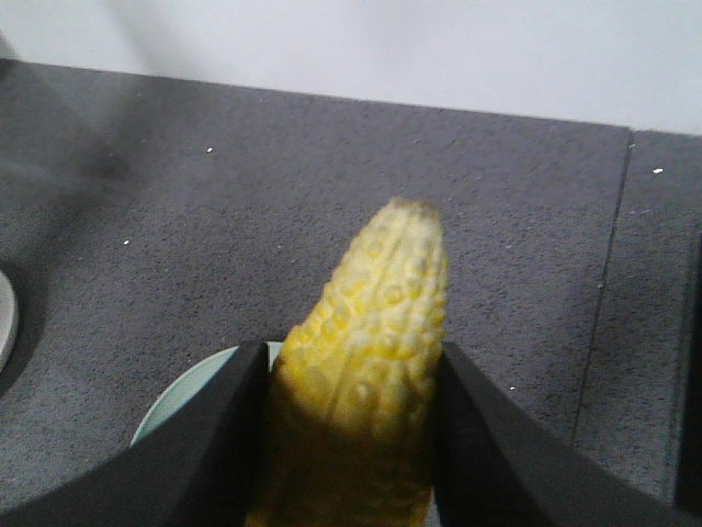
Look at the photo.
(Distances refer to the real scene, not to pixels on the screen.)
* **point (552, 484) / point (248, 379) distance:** 5.2 centimetres.
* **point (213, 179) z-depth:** 61.2 centimetres.
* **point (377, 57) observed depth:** 55.4 centimetres.
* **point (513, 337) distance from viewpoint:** 43.1 centimetres.
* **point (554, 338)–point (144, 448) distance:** 39.6 centimetres.
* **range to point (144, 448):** 7.5 centimetres.
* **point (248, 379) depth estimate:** 9.7 centimetres.
